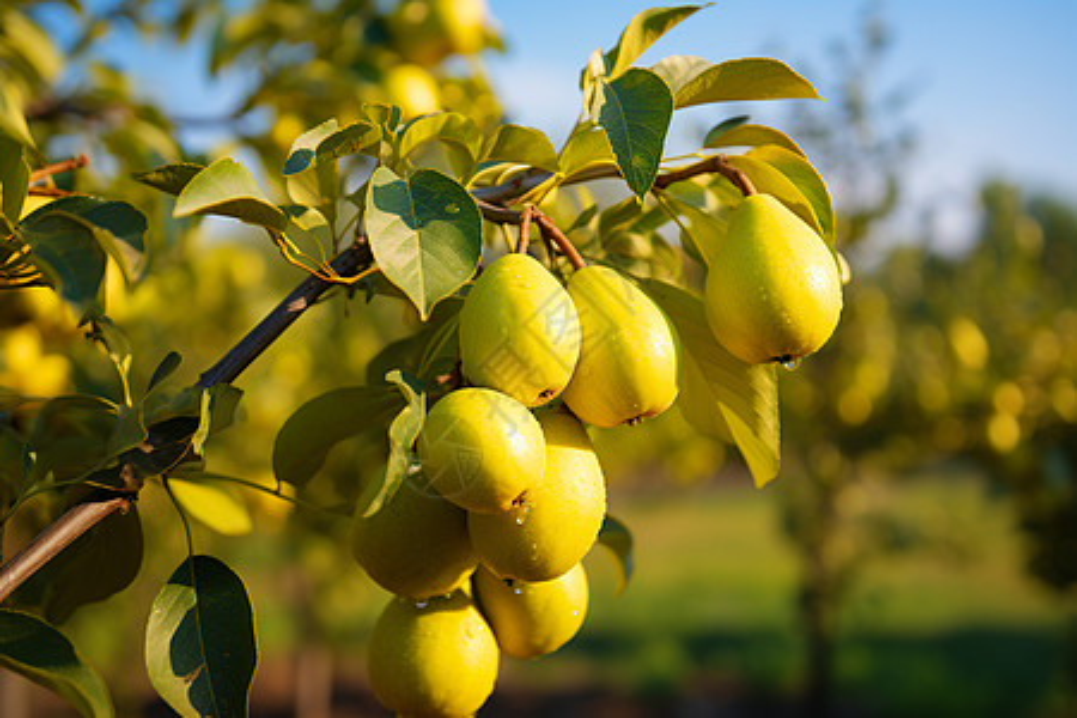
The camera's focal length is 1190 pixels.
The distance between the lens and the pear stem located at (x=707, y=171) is 0.558 m.
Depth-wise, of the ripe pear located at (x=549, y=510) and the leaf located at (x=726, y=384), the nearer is the ripe pear.
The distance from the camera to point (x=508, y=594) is 0.562 m.
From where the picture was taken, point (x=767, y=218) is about 0.518 m away.
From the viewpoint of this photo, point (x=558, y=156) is 0.540 m away.
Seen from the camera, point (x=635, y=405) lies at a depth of 0.506 m.
